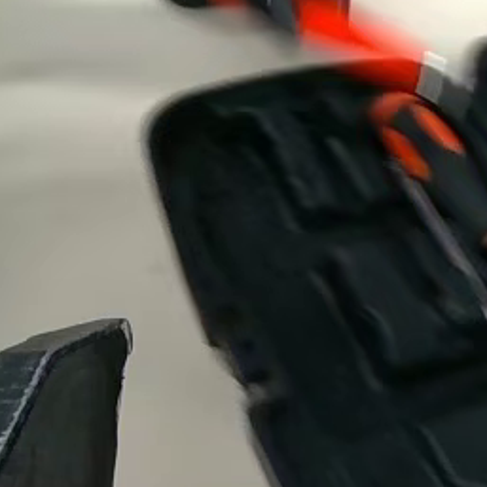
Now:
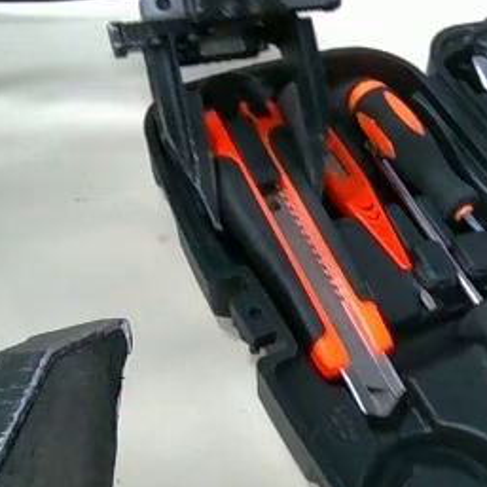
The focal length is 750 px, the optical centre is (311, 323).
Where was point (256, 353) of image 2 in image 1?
[246, 391]
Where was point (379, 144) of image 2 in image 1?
[404, 162]
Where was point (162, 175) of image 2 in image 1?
[160, 189]
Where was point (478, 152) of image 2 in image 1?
out of view
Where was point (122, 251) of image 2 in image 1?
[110, 270]
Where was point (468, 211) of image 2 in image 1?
out of view
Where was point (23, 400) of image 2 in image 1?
on the gripper
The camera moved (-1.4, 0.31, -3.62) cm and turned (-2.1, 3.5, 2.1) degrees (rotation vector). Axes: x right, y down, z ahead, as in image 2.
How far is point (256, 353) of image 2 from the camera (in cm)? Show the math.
In image 1: (246, 391)
Lens distortion: small
Without the rotation = (246, 391) rotated by (2.1, -3.5, -2.1) degrees = (202, 367)
Disparity in x = 202 − 256 = -54 px
Pixels from centre = 202 − 311 = -109 px
Depth = (focal length × move right − pixels from centre × move ahead) ÷ disparity = (750 × (-1.4) − (-109) × (-3.62)) ÷ (-54) = (-1050 − 394.58) ÷ (-54) = -1444.58 ÷ (-54) = 26.8 cm
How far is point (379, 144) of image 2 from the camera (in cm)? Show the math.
In image 1: (404, 162)
Lens distortion: small
Without the rotation = (404, 162) rotated by (2.1, -3.5, -2.1) degrees = (352, 131)
Disparity in x = 352 − 379 = -27 px
Pixels from centre = 352 − 311 = 41 px
Depth = (focal length × move right − pixels from centre × move ahead) ÷ disparity = (750 × (-1.4) − 41 × (-3.62)) ÷ (-27) = (-1050 − (-148.42)) ÷ (-27) = -901.58 ÷ (-27) = 33.4 cm
